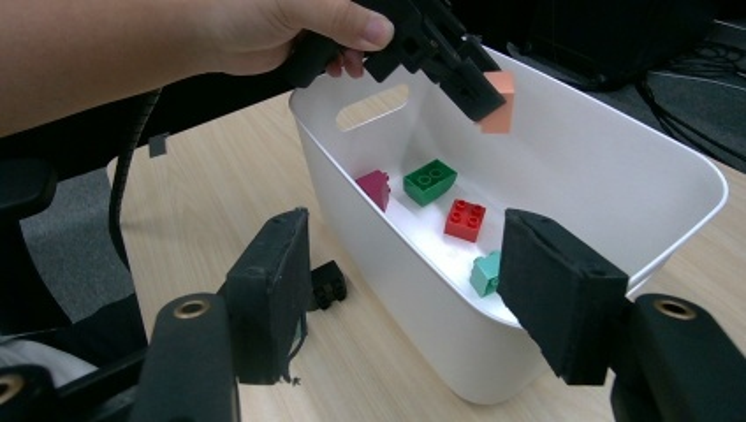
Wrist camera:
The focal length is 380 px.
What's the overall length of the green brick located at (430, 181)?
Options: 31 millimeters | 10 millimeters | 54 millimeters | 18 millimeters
54 millimeters
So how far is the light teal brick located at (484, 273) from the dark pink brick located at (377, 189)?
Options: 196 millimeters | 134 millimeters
134 millimeters
